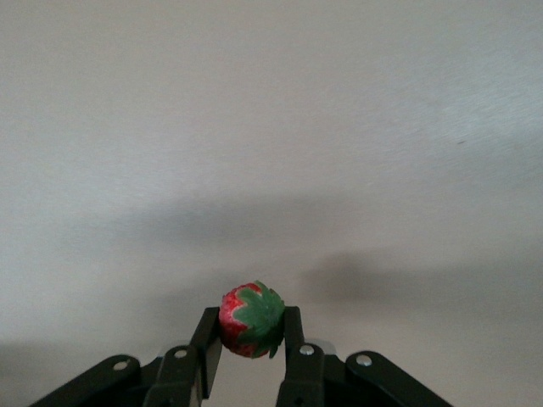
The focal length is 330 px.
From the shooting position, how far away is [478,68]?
0.181m

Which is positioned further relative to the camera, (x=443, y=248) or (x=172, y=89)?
(x=172, y=89)

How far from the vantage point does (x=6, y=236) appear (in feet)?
0.859

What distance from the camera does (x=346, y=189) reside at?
20.4cm

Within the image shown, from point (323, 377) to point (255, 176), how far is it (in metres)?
0.136

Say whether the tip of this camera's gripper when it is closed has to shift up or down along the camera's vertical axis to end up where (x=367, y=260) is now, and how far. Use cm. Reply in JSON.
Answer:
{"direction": "up", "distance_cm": 2.5}

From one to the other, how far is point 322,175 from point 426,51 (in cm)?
9.2

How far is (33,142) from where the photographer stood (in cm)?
24.7

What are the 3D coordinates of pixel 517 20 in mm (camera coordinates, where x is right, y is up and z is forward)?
(131, 99, 175)

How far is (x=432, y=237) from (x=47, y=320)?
0.295 m

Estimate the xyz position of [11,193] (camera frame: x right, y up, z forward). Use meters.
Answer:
(-0.207, 0.009, 0.256)

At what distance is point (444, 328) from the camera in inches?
7.81

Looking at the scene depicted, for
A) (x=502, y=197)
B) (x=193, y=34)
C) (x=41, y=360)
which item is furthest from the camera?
(x=41, y=360)

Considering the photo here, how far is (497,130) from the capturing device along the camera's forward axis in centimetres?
18.2

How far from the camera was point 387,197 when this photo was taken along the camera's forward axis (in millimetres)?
199

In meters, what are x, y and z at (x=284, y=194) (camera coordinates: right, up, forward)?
(0.007, 0.007, 0.212)

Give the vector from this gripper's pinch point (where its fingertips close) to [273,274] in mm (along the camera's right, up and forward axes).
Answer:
(11, 14, 55)

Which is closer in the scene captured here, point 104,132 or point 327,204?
point 327,204

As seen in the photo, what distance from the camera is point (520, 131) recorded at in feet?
0.591

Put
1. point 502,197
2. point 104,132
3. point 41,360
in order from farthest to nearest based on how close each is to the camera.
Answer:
1. point 41,360
2. point 104,132
3. point 502,197

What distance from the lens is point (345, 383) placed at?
4.14 inches

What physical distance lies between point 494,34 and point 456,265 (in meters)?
0.131

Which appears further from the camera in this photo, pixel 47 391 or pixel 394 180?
pixel 47 391

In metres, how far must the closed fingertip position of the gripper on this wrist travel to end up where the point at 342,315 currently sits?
0.074

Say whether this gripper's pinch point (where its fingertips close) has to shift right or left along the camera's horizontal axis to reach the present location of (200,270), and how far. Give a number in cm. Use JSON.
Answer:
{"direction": "left", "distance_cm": 4.0}

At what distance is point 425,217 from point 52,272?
10.90 inches

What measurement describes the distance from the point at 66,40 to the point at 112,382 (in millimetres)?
238
